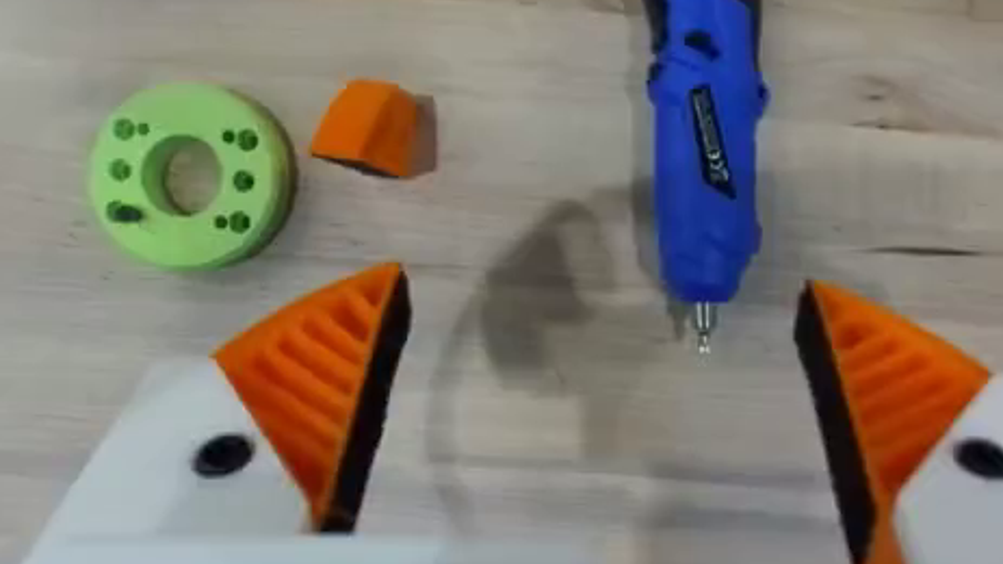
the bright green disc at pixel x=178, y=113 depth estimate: 36.8 cm.
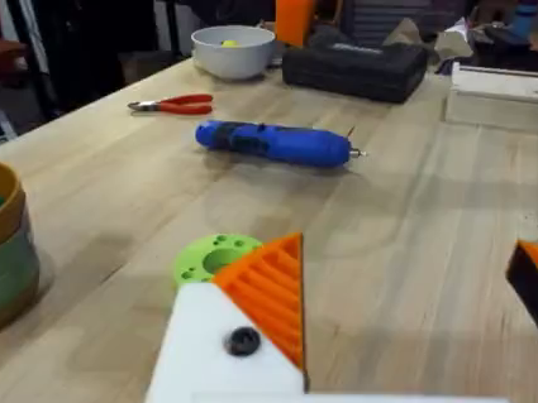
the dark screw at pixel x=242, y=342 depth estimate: 13.2 cm.
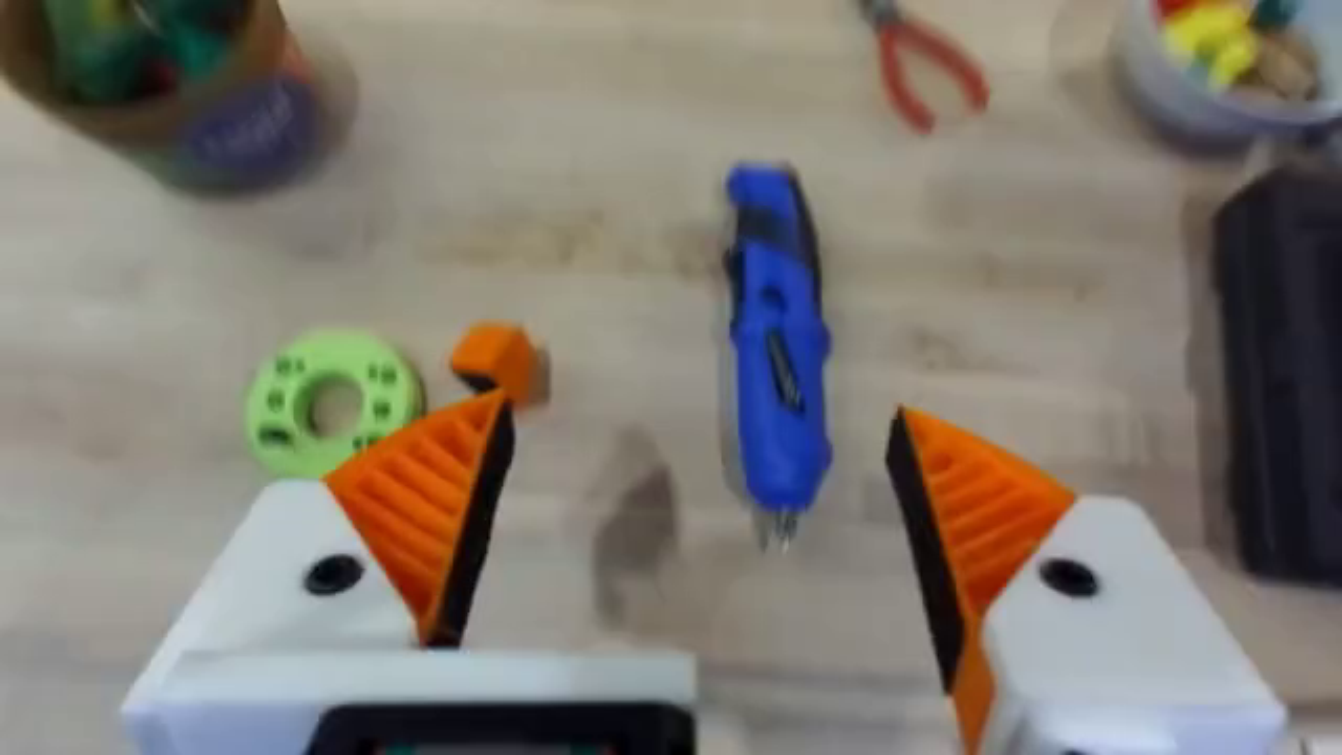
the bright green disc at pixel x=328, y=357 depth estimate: 41.8 cm.
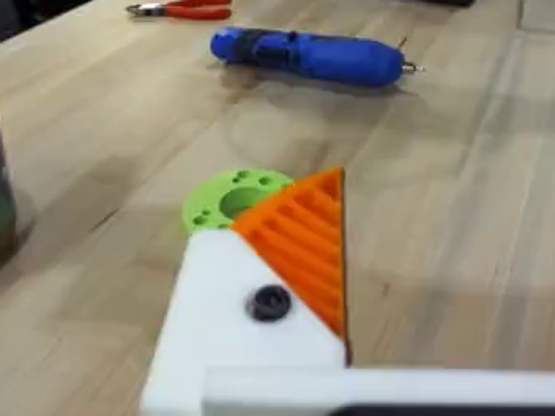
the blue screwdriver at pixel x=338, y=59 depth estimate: 57.1 cm.
